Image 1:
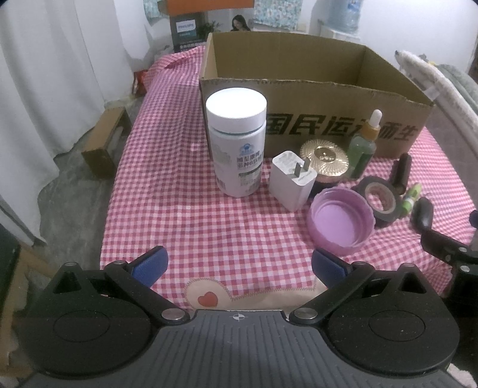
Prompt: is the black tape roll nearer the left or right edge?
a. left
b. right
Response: b. right

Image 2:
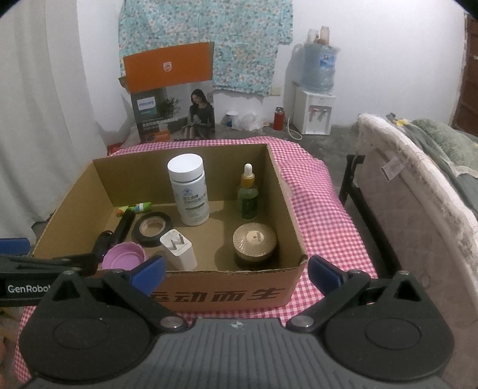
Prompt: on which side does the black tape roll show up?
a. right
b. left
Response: b. left

